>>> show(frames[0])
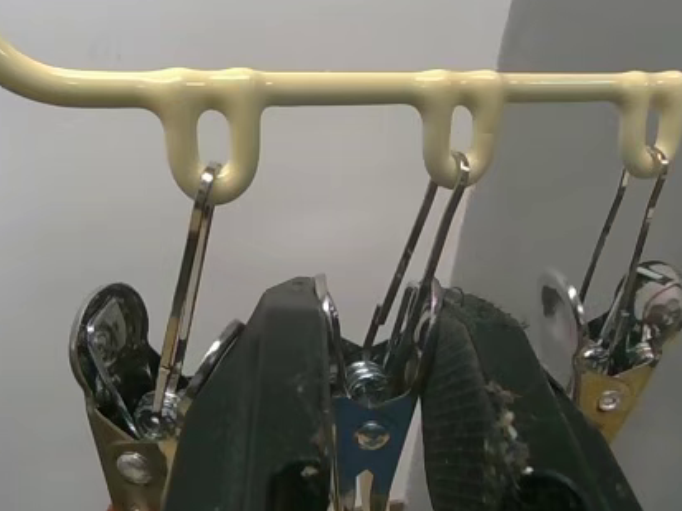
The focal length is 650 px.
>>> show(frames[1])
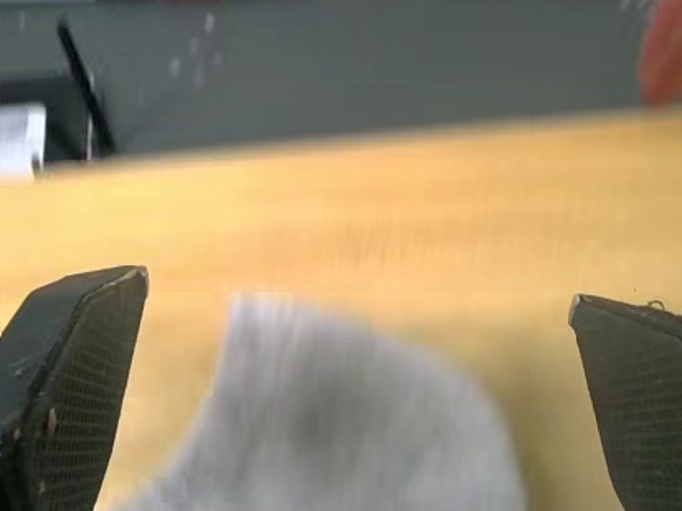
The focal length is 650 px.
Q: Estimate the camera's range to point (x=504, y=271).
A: 16.1 centimeters.
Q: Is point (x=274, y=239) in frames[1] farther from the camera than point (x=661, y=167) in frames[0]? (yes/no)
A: Yes.
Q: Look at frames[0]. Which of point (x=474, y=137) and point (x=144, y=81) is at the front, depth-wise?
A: Point (x=144, y=81).
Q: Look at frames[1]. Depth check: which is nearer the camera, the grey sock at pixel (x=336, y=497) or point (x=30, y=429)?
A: Point (x=30, y=429).
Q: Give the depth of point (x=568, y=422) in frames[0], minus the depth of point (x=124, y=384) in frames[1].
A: -2.4 centimeters.
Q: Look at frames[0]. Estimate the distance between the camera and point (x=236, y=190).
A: 10.4 centimeters.
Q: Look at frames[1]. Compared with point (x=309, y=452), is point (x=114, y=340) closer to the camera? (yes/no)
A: Yes.
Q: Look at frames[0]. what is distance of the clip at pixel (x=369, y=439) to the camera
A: 10.2 centimeters.
